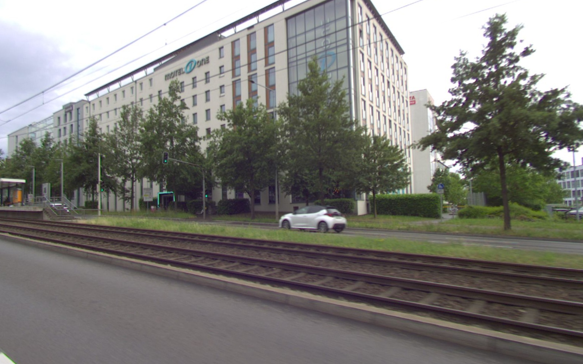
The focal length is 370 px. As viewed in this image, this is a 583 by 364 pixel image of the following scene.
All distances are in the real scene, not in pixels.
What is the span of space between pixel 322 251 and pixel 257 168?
18528mm

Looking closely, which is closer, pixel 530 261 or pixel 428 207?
pixel 530 261

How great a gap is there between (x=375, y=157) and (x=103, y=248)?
25402 millimetres

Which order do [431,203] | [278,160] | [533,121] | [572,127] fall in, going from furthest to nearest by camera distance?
[431,203]
[278,160]
[533,121]
[572,127]

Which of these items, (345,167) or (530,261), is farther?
(345,167)

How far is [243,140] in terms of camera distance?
96.9 ft

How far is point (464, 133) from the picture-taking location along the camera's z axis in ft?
76.1

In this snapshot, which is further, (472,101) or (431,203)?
(431,203)

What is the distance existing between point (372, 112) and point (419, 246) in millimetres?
36326

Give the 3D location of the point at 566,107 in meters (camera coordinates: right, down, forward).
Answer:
(14.73, -3.88, 21.48)

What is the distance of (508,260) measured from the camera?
9796 mm

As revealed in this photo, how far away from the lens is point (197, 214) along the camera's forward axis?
154 feet

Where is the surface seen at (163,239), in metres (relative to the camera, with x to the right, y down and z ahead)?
(-5.10, 2.21, 14.43)

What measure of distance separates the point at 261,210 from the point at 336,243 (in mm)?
33629

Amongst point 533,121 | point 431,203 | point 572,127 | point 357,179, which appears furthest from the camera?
point 431,203

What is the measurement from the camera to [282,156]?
29284 millimetres

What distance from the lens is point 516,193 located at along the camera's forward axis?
4054 centimetres

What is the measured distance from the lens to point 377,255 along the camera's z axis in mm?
10725

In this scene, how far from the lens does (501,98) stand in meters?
20.5

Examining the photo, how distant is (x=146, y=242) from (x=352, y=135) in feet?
54.0

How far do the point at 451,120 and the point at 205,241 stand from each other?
1634 cm

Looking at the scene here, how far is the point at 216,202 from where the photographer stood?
50.7 metres

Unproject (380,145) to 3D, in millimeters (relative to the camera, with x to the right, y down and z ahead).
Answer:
(7943, -3193, 34434)
